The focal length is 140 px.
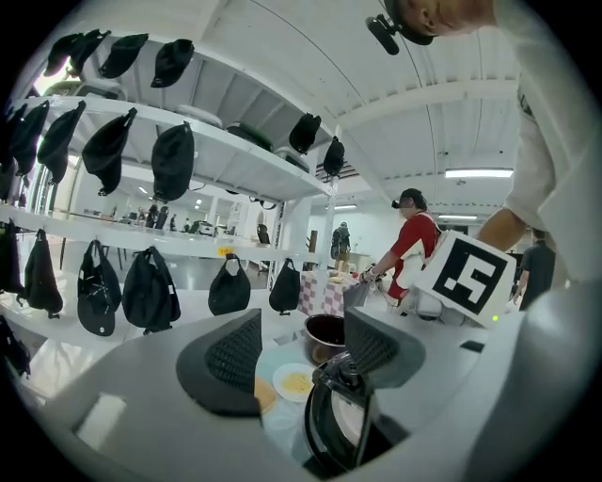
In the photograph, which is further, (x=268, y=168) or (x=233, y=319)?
(x=268, y=168)

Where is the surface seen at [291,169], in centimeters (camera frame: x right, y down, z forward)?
(-5.6, -34.0, 65.1)

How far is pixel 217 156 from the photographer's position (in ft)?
1.879

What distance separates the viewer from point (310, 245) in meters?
4.338

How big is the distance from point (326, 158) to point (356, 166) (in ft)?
6.863

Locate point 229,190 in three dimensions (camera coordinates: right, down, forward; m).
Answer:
(-0.576, -0.385, 1.011)

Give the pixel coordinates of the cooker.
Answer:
(334,428)

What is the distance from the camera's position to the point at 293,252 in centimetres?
69.0

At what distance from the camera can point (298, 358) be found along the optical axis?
43.9 cm

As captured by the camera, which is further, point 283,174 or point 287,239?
point 287,239

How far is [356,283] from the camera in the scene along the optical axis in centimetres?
137.5

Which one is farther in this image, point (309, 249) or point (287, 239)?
point (309, 249)

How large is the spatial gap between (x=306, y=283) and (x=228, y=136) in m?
1.318

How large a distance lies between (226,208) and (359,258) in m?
5.060

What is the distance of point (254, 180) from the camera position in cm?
85.3

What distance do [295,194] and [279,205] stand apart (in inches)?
13.04

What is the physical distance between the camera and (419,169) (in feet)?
7.685

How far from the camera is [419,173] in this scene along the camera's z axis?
2.460 metres
